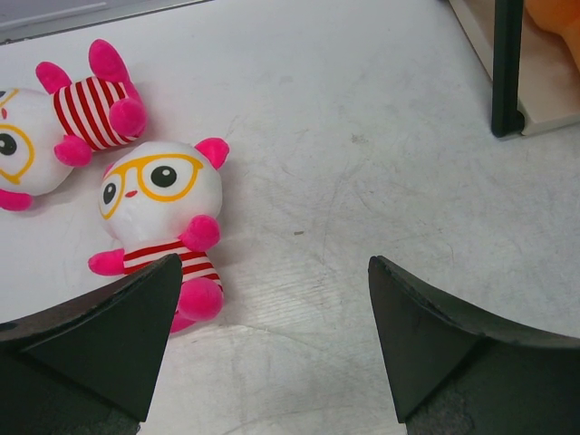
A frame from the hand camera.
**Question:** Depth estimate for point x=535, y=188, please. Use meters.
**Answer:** 0.376 meters

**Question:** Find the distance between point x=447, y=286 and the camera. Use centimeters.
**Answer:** 35.2 centimeters

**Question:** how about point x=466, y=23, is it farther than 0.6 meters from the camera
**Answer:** no

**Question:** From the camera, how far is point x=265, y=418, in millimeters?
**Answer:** 326 millimeters

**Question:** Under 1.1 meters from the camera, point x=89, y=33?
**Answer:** yes

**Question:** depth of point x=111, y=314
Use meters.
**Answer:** 0.091 meters

